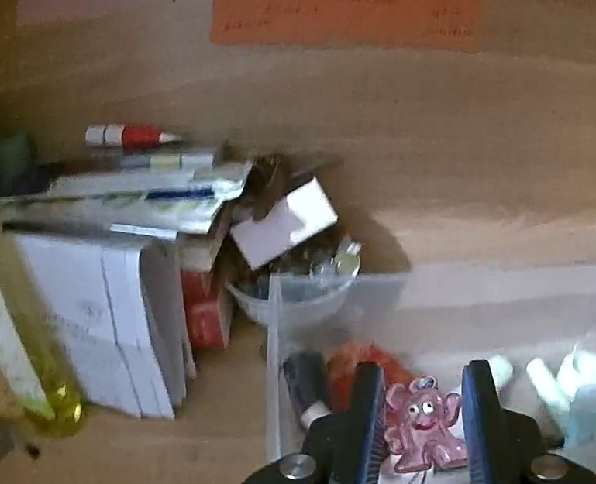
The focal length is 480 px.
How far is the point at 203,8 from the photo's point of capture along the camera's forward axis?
0.332 metres

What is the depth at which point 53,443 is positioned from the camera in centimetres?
29.0

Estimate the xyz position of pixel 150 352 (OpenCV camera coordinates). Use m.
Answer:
(-0.092, 0.065, 0.275)

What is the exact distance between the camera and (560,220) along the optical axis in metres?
0.420

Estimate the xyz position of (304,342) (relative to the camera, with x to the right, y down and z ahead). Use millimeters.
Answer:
(4, 73, 344)

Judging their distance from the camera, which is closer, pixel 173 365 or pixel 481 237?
pixel 173 365

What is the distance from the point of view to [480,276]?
313mm

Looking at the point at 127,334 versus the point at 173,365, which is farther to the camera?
the point at 173,365

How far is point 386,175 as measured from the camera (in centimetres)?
40.0

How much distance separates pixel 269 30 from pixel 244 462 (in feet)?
1.000

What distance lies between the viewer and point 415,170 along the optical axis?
398 mm

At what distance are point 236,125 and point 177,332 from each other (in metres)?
0.168

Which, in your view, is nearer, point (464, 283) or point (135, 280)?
point (135, 280)

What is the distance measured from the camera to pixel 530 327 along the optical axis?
33.8 cm

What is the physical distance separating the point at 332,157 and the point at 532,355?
232 mm

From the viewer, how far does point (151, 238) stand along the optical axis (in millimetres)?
265

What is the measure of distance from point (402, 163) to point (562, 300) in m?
0.175
